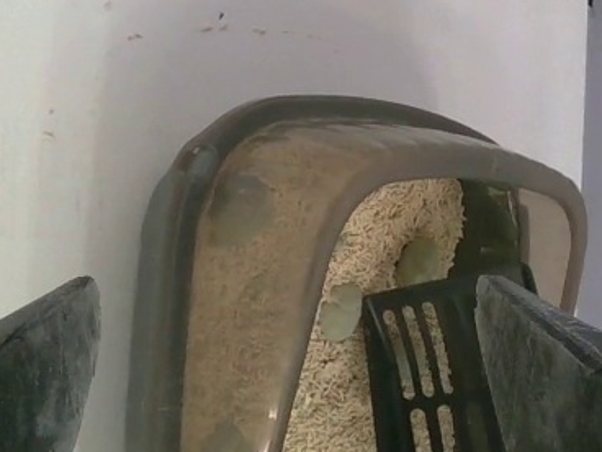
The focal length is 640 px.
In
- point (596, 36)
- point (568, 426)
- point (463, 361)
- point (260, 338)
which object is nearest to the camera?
point (568, 426)

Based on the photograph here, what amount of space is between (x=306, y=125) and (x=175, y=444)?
13.3 cm

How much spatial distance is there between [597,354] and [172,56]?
24.7 cm

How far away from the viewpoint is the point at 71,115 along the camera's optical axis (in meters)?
0.266

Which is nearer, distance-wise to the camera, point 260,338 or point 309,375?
point 260,338

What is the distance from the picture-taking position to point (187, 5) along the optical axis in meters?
0.300

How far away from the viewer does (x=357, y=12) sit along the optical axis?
14.93 inches

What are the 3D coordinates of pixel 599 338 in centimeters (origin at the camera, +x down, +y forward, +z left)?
(1.8, 10.5, -4.9)

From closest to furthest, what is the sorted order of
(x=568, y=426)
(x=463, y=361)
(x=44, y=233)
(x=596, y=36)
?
(x=568, y=426) < (x=44, y=233) < (x=463, y=361) < (x=596, y=36)

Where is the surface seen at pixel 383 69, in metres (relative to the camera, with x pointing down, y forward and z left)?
(-0.098, 0.398, -0.052)

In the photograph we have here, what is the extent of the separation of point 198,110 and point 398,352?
167 millimetres

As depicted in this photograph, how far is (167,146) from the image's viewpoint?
0.979ft

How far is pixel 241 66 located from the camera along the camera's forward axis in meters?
0.324

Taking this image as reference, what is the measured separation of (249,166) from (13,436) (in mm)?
152

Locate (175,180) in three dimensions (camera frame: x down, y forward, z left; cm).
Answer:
(-1.7, 23.9, 4.7)

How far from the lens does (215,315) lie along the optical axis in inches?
9.24

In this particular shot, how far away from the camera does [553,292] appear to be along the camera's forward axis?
1.206 ft

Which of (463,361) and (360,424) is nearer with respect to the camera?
(463,361)

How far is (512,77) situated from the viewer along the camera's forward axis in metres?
0.503

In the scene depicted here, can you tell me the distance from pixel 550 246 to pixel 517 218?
1.24 inches

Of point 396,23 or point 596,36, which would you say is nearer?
point 396,23

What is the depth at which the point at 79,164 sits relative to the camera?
270 millimetres

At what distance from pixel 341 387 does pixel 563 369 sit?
279 mm
